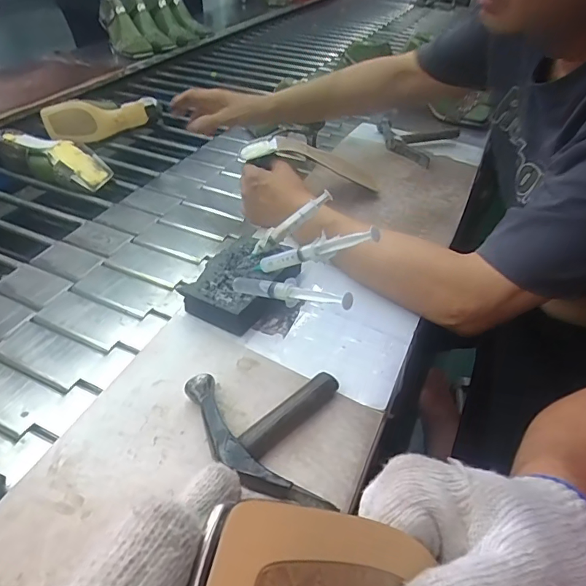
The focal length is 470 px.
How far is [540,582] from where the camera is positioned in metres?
0.162

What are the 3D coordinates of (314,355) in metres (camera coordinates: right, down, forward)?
(0.022, 0.065, 0.484)

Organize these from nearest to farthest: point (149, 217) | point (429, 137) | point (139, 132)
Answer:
point (149, 217) < point (429, 137) < point (139, 132)

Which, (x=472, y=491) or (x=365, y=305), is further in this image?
(x=365, y=305)

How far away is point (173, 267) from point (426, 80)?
0.495 m

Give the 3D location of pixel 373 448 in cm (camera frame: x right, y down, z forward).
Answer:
(7.2, 13.8, 41.4)

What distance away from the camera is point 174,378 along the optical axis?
0.457 m

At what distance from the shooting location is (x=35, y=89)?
1166 mm

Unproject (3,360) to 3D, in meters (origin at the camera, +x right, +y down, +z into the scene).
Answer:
(-0.336, 0.078, 0.542)

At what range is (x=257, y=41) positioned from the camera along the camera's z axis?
1780 millimetres

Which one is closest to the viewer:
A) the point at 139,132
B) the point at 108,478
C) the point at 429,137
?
the point at 108,478

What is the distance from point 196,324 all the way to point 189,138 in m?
0.629

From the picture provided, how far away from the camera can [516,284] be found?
0.461 m

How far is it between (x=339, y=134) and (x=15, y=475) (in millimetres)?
943

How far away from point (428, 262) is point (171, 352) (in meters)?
0.288

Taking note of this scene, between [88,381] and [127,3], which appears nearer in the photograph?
[88,381]

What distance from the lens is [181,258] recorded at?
693 millimetres

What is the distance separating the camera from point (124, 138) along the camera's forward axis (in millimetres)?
1022

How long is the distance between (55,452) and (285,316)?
0.846 ft

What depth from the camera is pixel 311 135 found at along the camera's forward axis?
922mm

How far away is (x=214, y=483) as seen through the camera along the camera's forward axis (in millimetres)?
147

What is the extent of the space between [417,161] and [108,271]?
0.550 m

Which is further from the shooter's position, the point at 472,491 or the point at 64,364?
the point at 64,364
